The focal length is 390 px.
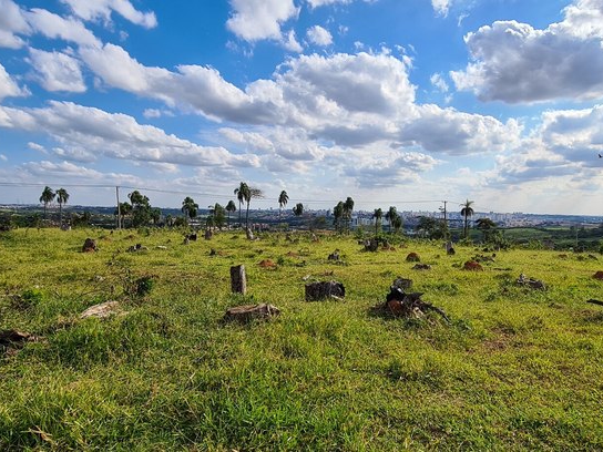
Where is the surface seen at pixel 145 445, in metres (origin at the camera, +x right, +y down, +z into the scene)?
(-1.77, 2.50, 4.31)

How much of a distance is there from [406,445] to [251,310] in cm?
503

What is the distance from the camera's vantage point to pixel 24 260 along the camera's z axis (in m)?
18.5

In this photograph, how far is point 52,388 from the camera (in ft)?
15.8

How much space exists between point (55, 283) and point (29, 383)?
9.95m

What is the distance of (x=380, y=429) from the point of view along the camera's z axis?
5.03 metres

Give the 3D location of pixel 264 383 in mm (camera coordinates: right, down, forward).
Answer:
(-557, 2331, 5698)

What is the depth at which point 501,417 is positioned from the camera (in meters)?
5.53

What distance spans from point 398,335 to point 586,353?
365 centimetres

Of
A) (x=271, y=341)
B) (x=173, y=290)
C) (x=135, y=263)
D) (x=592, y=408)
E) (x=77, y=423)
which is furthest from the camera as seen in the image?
(x=135, y=263)

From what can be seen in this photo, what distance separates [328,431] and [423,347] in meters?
4.09

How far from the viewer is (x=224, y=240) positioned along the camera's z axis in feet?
122

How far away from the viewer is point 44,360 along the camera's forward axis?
641cm

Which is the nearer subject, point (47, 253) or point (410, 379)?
point (410, 379)

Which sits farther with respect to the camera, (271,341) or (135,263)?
(135,263)

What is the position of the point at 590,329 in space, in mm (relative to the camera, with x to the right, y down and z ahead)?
(7079, 2558, 10016)

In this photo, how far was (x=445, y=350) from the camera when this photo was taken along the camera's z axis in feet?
26.8

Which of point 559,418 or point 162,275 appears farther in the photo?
point 162,275

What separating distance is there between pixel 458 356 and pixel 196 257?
58.8ft

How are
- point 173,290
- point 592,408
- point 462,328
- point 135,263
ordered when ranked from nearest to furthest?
1. point 592,408
2. point 462,328
3. point 173,290
4. point 135,263

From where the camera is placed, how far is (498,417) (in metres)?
5.52

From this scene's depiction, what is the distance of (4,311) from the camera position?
28.9ft

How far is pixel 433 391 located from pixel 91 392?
5.01 metres
